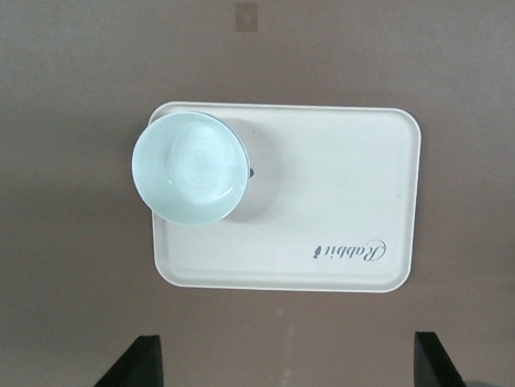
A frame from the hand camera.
Does the light blue cup located at <189, 159> fit in 2.5 inches of space side to side?
no
What's the camera's distance to the tray? Measure in inches.
approx. 19.9 inches
From the light blue cup located at <189, 159>, how far is the tray located at <321, 222>? Measure in inches.
approx. 6.6 inches
